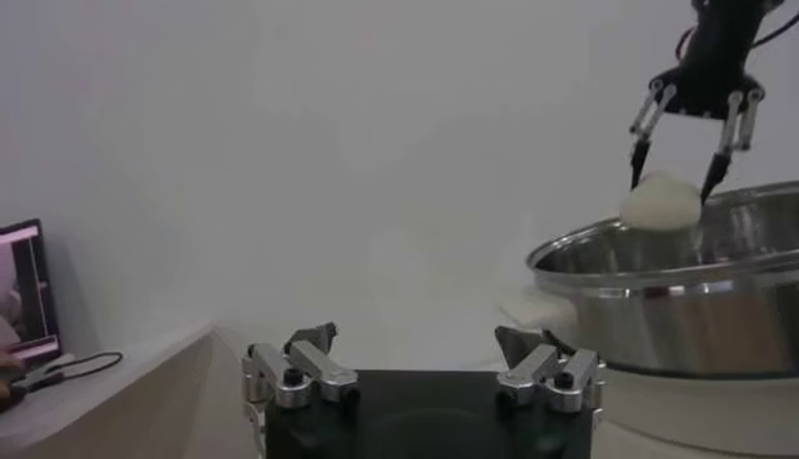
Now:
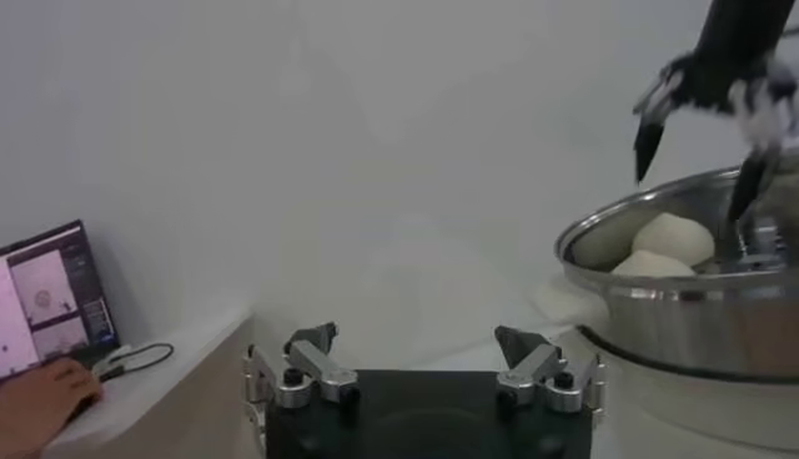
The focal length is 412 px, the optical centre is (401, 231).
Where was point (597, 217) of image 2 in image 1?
[568, 239]
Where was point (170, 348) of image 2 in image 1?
[119, 356]
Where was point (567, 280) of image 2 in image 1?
[536, 288]
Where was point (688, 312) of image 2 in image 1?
[652, 310]
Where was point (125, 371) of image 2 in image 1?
[64, 378]
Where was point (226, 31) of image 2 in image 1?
[219, 46]
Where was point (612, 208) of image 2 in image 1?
[582, 233]
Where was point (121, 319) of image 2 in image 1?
[68, 330]
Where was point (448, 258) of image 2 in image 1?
[420, 283]
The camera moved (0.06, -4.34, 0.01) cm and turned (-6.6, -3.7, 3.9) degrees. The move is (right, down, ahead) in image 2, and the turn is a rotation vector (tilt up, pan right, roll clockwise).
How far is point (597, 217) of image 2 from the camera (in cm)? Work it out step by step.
In image 1: (568, 239)
Lens distortion: small
Without the rotation = (568, 239) rotated by (6.6, 3.7, -3.9) degrees = (600, 178)
Disparity in y = 178 - 217 = -39 px
Pixels from centre = 178 - 231 = -53 px
Depth = (focal length * move down - pixels from centre * move ahead) / disparity = (412 * (-4.34) - (-53) * 0.01) / (-39) = (-1788.08 - (-0.53)) / (-39) = -1787.55 / (-39) = 45.8 cm
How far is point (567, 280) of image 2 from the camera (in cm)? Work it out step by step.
In image 1: (536, 288)
Lens distortion: small
Without the rotation = (536, 288) rotated by (6.6, 3.7, -3.9) degrees = (567, 231)
Disparity in y = 231 - 280 = -49 px
Pixels from centre = 231 - 231 = 0 px
Depth = (focal length * move down - pixels from centre * move ahead) / disparity = (412 * (-4.34) - 0 * 0.01) / (-49) = (-1788.08 - 0) / (-49) = -1788.08 / (-49) = 36.5 cm
